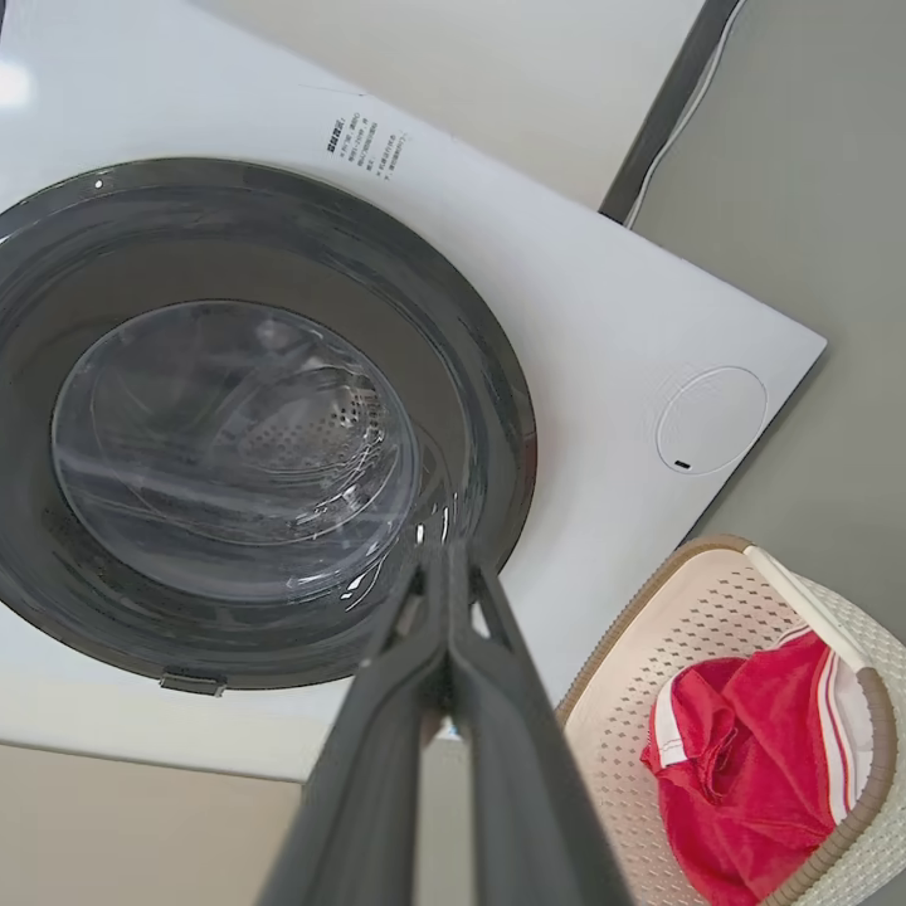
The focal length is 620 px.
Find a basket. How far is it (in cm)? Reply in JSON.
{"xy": [722, 599], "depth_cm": 54.0}
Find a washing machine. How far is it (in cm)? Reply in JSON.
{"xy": [196, 347], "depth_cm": 52.0}
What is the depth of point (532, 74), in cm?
82.8
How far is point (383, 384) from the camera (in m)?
0.545
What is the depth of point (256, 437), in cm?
57.3
